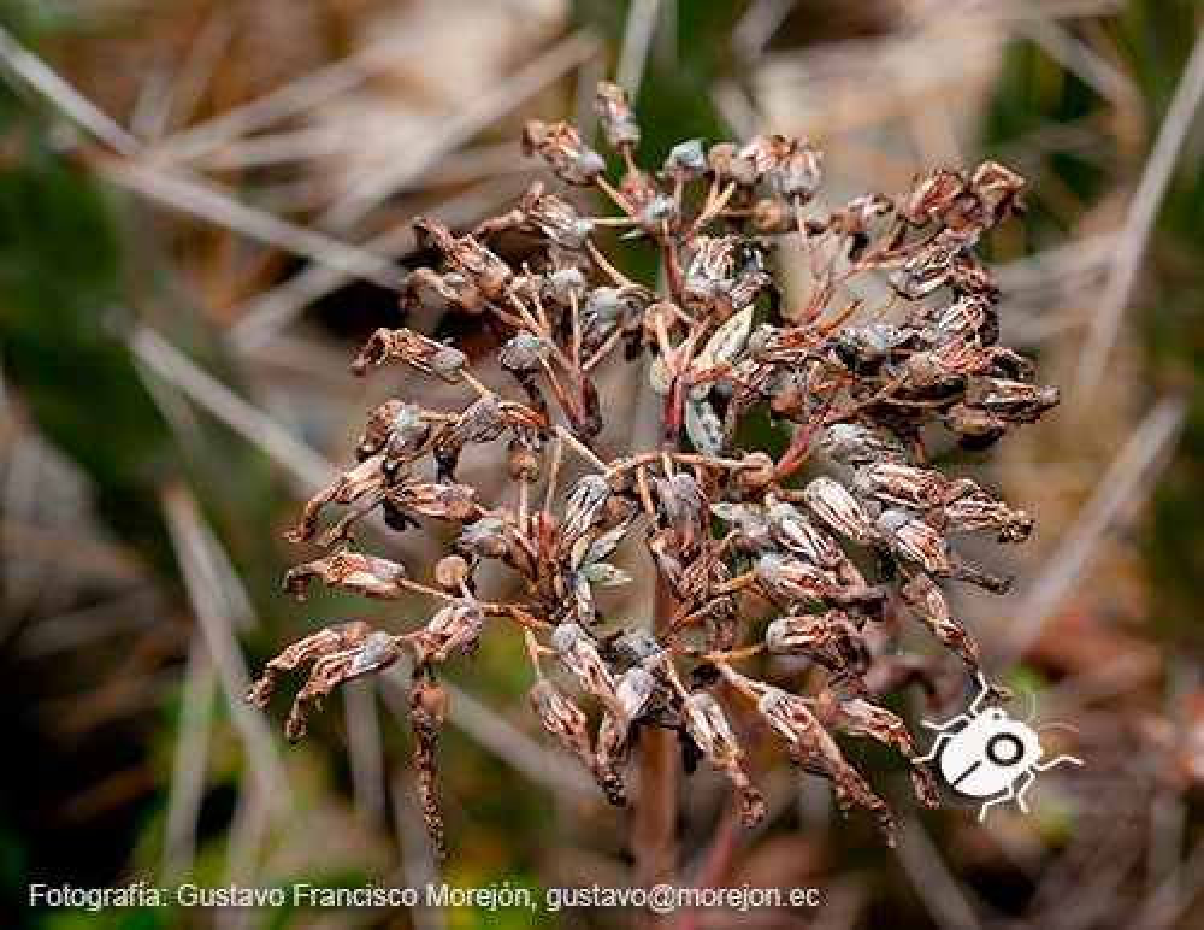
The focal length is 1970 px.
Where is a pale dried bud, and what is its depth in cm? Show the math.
Pixel: (819, 755)
Opposite edges: (764, 695), (894, 844)
Apparent size = √((894 − 764)² + (844 − 695)²) = 198 px
Physical size ≈ 2.5 cm
Distance from the camera = focal length × physical size ÷ apparent size = 1970 × 2.5 ÷ 198 = 24.9 cm
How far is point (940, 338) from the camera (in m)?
0.27
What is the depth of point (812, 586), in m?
0.25
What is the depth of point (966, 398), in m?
0.27
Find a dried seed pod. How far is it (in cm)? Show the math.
Pixel: (427, 748)
Opposite edges: (420, 666), (437, 856)
Apparent size = √((437 − 420)² + (856 − 666)²) = 191 px
Physical size ≈ 2.5 cm
Distance from the camera = focal length × physical size ÷ apparent size = 1970 × 2.5 ÷ 191 = 25.8 cm
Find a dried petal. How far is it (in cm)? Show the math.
Pixel: (721, 750)
Opposite edges: (692, 695), (762, 820)
Apparent size = √((762 − 692)² + (820 − 695)²) = 143 px
Physical size ≈ 1.8 cm
Distance from the camera = focal length × physical size ÷ apparent size = 1970 × 1.8 ÷ 143 = 24.8 cm
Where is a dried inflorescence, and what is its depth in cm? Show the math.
Pixel: (697, 461)
Opposite edges: (292, 721), (1022, 208)
Apparent size = √((1022 − 292)² + (721 − 208)²) = 892 px
Physical size ≈ 12.4 cm
Distance from the camera = focal length × physical size ÷ apparent size = 1970 × 12.4 ÷ 892 = 27.4 cm
